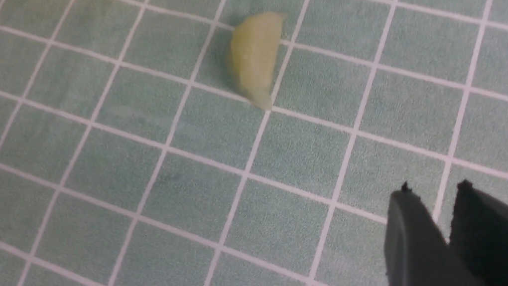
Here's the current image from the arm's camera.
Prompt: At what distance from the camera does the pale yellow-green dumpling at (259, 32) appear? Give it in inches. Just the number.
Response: 9.6

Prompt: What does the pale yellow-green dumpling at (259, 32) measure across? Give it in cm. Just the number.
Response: 2.6

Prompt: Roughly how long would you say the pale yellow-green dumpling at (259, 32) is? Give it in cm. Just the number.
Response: 4.7

